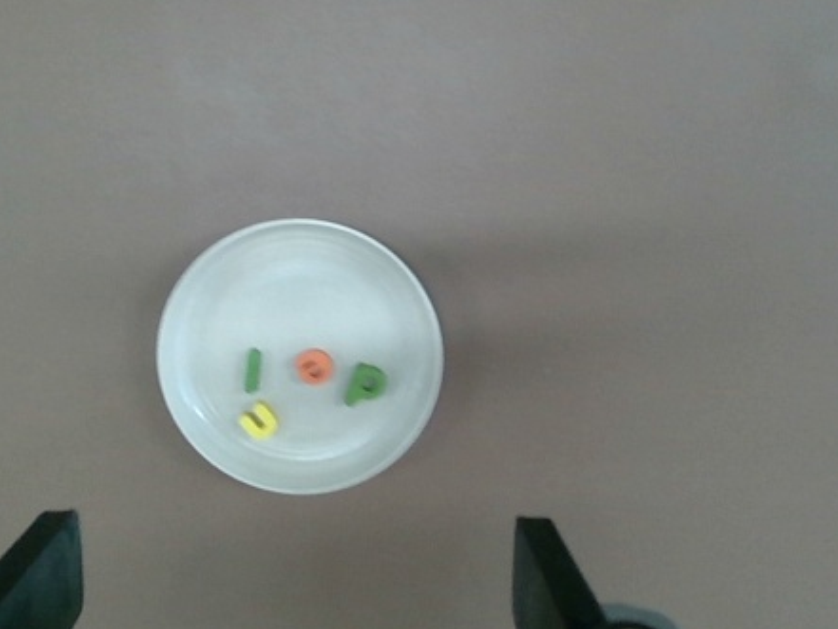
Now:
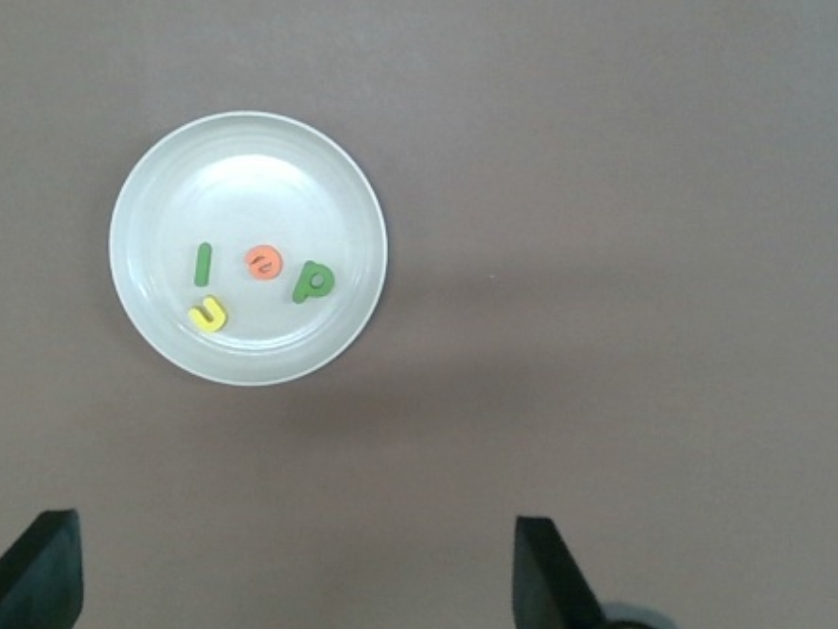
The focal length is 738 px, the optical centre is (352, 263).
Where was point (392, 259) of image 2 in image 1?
[448, 361]
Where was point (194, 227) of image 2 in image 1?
[243, 332]
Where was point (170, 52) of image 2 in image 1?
[212, 158]
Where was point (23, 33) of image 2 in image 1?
[63, 144]
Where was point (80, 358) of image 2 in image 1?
[129, 467]
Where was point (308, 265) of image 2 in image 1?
[360, 367]
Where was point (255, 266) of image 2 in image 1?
[305, 370]
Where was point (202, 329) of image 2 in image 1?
[253, 436]
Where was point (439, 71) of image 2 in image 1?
[488, 167]
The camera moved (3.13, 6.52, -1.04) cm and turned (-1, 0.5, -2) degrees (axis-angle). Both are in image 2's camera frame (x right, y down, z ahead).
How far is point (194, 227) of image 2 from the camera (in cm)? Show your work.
Match in image 1: (243, 332)
Lens distortion: small
Corrected for the turn = (243, 332) rotated by (1, -0.5, 2) degrees = (234, 315)
Disparity in y = 315 − 227 = 88 px
Pixels from centre = 315 − 263 = 52 px
Depth = (focal length × move down − pixels from centre × move ahead) / disparity = (738 × 6.52 − 52 × (-1.04)) / 88 = (4811.76 − (-54.08)) / 88 = 4865.84 / 88 = 55.3 cm
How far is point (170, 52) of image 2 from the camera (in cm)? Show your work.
Match in image 1: (212, 158)
Lens distortion: small
Corrected for the turn = (212, 158) rotated by (1, -0.5, 2) degrees = (209, 140)
Disparity in y = 140 − 52 = 88 px
Pixels from centre = 140 − 263 = -123 px
Depth = (focal length × move down − pixels from centre × move ahead) / disparity = (738 × 6.52 − (-123) × (-1.04)) / 88 = (4811.76 − 127.92) / 88 = 4683.84 / 88 = 53.2 cm
